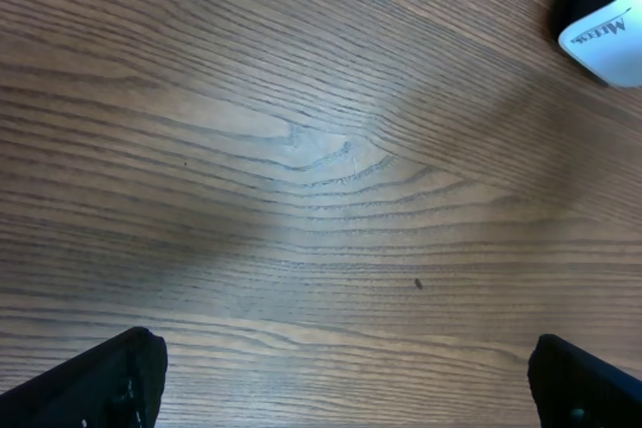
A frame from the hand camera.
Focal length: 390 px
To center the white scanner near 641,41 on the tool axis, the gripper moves 192 millimeters to the right and 65 millimeters up.
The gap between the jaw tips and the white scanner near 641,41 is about 285 millimeters.
